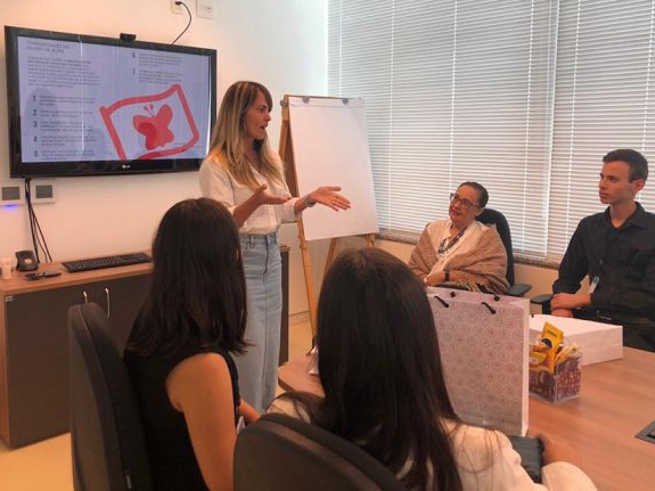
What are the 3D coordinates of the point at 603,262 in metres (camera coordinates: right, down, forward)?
(1.27, 0.08, 2.96)

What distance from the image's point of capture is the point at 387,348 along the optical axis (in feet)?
3.15

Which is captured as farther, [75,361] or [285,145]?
[285,145]

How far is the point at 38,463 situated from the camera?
9.00 ft

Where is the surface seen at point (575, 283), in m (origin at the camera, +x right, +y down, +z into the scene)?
(1.23, 0.19, 3.17)

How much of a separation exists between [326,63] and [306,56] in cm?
22

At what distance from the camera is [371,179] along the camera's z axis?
4.36 meters

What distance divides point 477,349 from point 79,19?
288cm

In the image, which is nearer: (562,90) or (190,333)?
(190,333)

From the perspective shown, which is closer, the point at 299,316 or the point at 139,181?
the point at 139,181

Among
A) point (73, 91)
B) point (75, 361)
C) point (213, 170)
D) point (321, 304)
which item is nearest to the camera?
point (321, 304)

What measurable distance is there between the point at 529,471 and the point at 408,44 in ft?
11.3

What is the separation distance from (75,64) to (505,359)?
2.75m

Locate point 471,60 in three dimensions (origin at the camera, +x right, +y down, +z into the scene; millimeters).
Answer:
(860, -1106, 3842)

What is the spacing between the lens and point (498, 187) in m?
3.76

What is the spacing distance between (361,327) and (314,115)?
3288 mm

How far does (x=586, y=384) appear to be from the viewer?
1.75 meters

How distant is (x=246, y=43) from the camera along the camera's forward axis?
165 inches

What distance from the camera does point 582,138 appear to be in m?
3.36

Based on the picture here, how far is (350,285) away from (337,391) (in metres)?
0.16

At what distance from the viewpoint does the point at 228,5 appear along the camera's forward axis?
4044 millimetres

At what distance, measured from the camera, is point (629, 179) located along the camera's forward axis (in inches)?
113

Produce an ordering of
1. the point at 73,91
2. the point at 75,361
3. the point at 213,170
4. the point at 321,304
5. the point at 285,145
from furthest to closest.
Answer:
the point at 285,145
the point at 73,91
the point at 213,170
the point at 75,361
the point at 321,304
